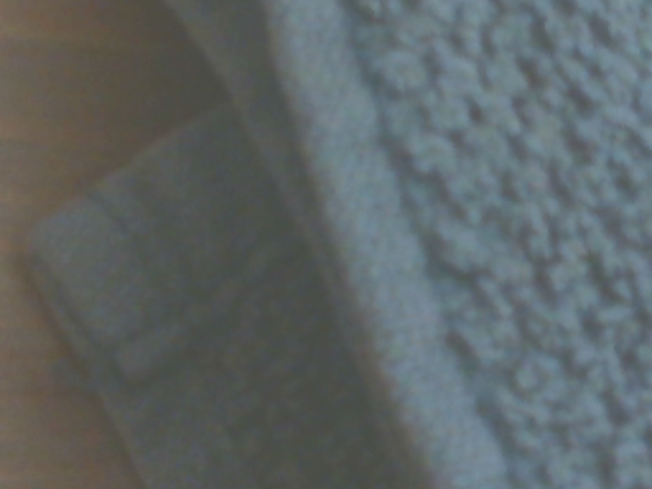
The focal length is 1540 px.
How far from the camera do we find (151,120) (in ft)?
0.485

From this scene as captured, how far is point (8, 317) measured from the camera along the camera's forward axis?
13.8 centimetres

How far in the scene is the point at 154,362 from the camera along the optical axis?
137 mm

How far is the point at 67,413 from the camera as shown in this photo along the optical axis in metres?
0.138

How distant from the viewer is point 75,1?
148 millimetres
